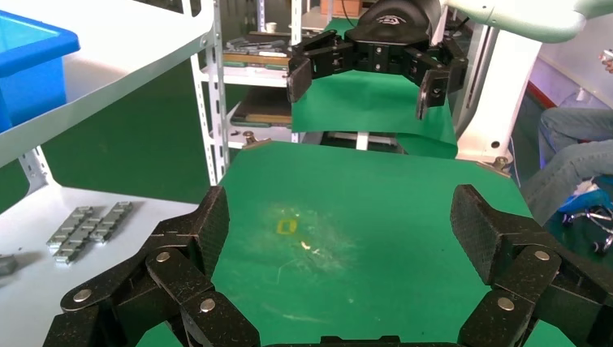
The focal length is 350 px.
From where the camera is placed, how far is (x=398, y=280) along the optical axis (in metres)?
0.50

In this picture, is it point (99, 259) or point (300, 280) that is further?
point (99, 259)

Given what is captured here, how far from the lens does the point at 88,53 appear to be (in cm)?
47.2

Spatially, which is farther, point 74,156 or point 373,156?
point 74,156

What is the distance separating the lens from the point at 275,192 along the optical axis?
66.3 cm

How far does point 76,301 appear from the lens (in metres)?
0.09

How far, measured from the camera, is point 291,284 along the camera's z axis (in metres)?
0.49

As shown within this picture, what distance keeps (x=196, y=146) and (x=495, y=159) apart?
5.985 feet

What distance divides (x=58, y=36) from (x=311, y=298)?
0.40m

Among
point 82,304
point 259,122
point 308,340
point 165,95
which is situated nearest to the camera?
point 82,304

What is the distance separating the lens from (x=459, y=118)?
185.4 centimetres

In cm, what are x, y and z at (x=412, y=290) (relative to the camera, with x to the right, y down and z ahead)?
(14.9, 16.4, 49.0)

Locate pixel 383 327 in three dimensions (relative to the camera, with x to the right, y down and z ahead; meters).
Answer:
(0.097, 0.193, 0.440)

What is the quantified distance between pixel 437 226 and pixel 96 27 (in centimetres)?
61.6

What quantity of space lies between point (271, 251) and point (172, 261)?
44.3 centimetres

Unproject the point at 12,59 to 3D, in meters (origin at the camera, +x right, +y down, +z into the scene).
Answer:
(-0.219, -0.085, 0.267)

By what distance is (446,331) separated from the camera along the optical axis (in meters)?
0.44

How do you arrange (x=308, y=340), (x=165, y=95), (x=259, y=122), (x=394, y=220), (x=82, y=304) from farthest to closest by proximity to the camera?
(x=165, y=95), (x=259, y=122), (x=394, y=220), (x=308, y=340), (x=82, y=304)

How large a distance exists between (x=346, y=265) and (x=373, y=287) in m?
0.05

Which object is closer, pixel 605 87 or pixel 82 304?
pixel 82 304

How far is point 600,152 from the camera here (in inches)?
55.33

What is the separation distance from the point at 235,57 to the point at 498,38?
1.21 metres

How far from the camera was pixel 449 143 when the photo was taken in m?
1.26
